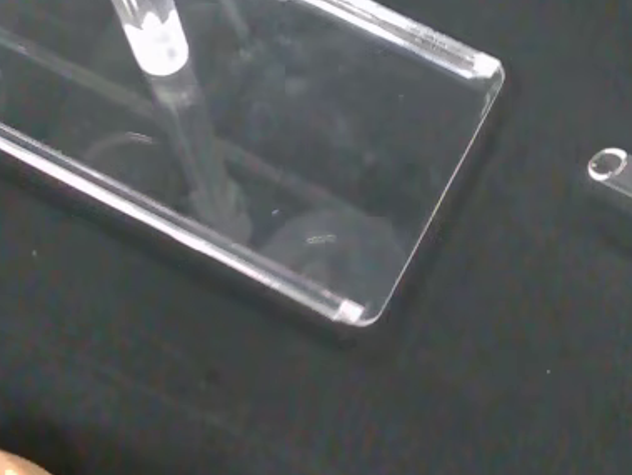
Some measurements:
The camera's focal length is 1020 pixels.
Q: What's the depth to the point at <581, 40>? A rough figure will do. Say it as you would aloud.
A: thirteen inches
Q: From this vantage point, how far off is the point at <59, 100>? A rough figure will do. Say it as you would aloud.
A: thirteen inches
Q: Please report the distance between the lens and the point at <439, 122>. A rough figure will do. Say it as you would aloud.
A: twelve inches
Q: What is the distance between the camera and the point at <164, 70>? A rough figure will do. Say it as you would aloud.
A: thirteen inches
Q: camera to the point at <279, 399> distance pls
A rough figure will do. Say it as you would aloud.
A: twelve inches
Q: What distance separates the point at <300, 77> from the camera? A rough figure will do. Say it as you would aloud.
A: thirteen inches
